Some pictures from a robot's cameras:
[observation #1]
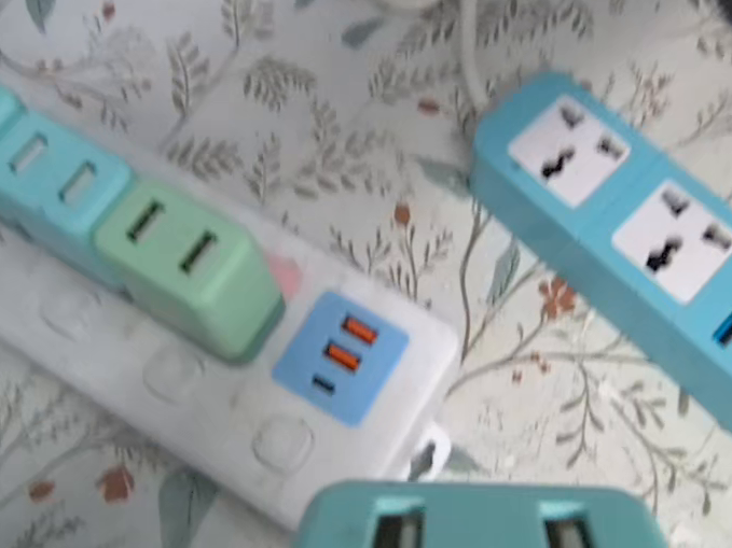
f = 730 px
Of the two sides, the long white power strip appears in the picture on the left.
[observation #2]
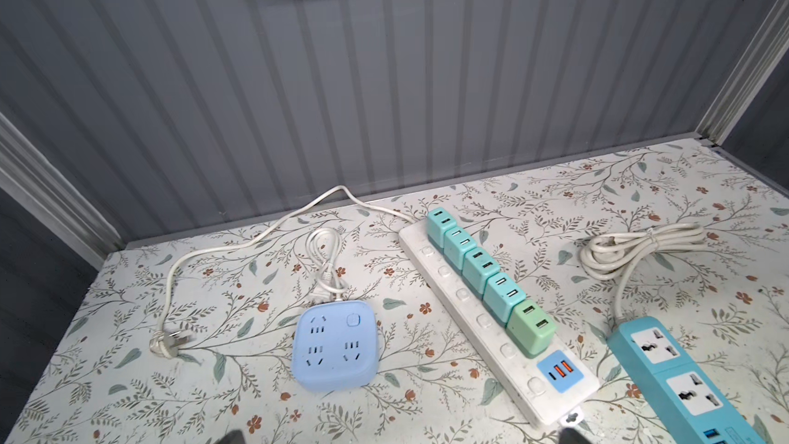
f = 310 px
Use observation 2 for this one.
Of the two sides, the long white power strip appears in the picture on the right.
